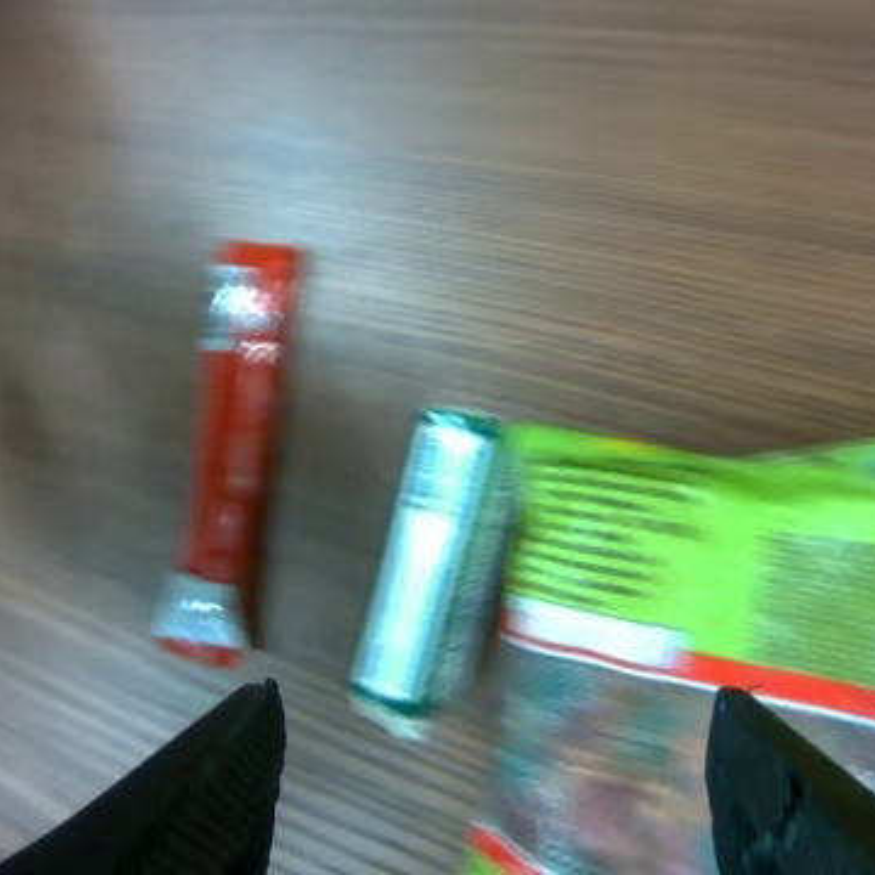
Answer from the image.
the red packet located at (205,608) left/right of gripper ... left
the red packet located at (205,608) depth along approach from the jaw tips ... 16 cm
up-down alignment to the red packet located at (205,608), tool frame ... 10 cm down
